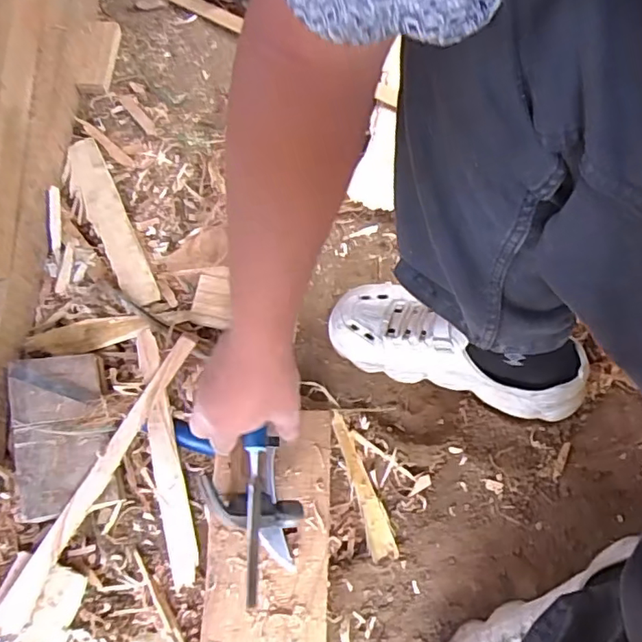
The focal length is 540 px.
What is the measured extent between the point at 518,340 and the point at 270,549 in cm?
30.8

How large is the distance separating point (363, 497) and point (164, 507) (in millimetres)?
213

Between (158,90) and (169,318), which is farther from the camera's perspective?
(158,90)

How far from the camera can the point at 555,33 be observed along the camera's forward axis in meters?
0.242

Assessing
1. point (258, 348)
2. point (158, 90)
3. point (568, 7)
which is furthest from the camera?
point (158, 90)

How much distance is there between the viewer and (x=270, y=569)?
0.524 meters

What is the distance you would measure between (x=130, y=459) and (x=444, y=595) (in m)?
0.368

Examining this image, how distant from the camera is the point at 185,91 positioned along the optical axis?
795 mm

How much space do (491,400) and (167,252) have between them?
44.7cm

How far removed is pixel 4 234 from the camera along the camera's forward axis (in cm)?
61.9

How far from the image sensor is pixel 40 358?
24.26 inches

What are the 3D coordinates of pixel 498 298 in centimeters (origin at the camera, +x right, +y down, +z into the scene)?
(14.6, -1.8, 44.6)

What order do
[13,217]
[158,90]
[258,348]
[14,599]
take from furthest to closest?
[158,90] > [13,217] > [14,599] > [258,348]

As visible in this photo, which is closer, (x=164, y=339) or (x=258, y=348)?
(x=258, y=348)

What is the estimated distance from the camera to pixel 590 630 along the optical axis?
1.373 ft

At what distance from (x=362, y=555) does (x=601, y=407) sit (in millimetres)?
318

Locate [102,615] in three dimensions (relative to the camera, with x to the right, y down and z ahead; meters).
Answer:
(-0.223, 0.301, 0.555)

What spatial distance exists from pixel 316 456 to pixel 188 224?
0.357 meters

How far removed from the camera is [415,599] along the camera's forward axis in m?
0.577

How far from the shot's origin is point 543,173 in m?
0.298

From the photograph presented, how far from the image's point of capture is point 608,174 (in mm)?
266

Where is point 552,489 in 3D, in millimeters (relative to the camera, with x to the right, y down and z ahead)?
(250, 182, 586)

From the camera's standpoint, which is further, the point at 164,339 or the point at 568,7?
the point at 164,339
